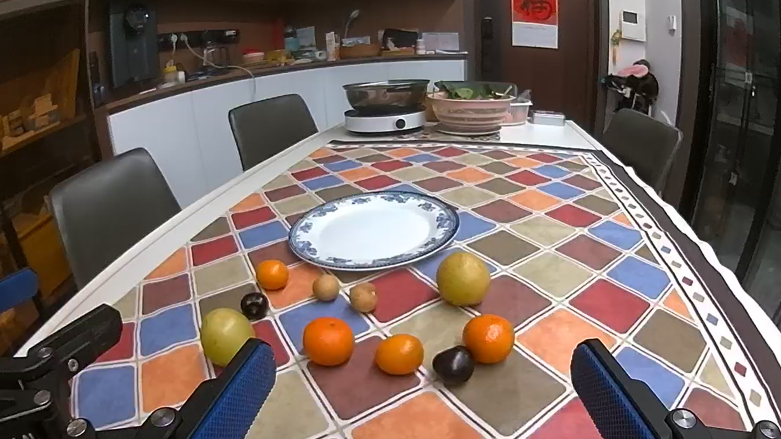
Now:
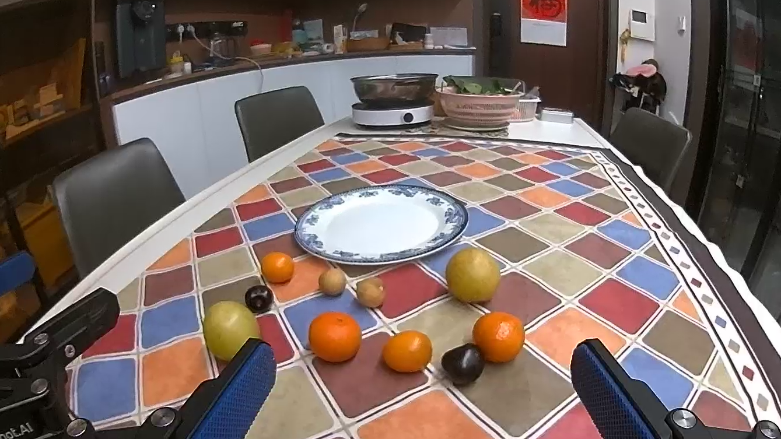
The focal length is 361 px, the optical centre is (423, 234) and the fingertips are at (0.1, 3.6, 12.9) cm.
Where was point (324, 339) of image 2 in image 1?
[318, 343]
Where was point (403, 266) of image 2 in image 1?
[395, 271]
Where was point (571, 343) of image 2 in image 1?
[563, 344]
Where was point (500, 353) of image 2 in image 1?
[490, 354]
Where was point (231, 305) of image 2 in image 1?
[227, 312]
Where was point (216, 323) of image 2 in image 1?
[212, 330]
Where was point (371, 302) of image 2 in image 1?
[364, 307]
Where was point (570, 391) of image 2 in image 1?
[561, 390]
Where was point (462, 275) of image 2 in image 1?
[453, 279]
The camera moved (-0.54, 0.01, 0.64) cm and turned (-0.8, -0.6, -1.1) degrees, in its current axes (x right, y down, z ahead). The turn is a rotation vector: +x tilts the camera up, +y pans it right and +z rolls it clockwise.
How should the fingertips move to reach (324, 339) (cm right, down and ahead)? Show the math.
Same point in image 1: (318, 343)
Lens distortion: small
Without the rotation = (318, 343) rotated by (0.8, 0.6, 1.1) degrees = (320, 335)
Disparity in x = 320 - 324 = -4 px, too small to triangulate
Estimated depth ≈ 24.7 cm
Right of the camera ≈ -7.2 cm
Down from the camera ≈ 7.6 cm
From the fingertips = (right, down, depth) - fingertips = (-7.2, 7.6, 24.7) - (0.1, 3.6, 12.9) = (-7.3, 4.0, 11.8) cm
Would the fingertips close on that exact spot? no
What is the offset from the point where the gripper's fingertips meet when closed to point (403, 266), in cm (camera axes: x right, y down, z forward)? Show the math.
Same point in image 1: (395, 271)
Lens distortion: small
Without the rotation = (395, 271) rotated by (0.8, 0.6, 1.1) degrees = (398, 265)
Disparity in x = 398 - 403 = -5 px, too small to triangulate
Estimated depth ≈ 38.1 cm
Right of the camera = (x - centre x) · depth / focal length = (403 - 423) · 38.1 / 361 = -2.1 cm
Down from the camera = (y - centre y) · depth / focal length = (266 - 234) · 38.1 / 361 = 3.4 cm
From the fingertips = (right, down, depth) - fingertips = (-2.1, 3.4, 38.1) - (0.1, 3.6, 12.9) = (-2.2, -0.2, 25.2) cm
Would the fingertips close on that exact spot? no
